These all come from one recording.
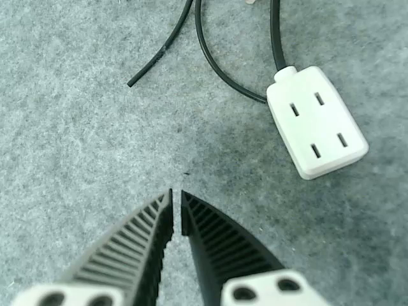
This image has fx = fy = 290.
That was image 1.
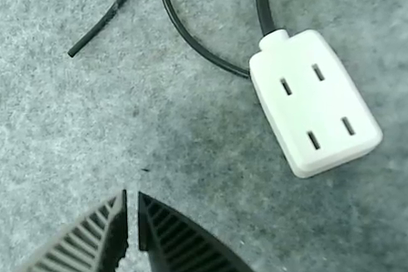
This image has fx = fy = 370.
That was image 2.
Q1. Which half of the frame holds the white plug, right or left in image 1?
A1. right

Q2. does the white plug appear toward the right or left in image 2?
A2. right

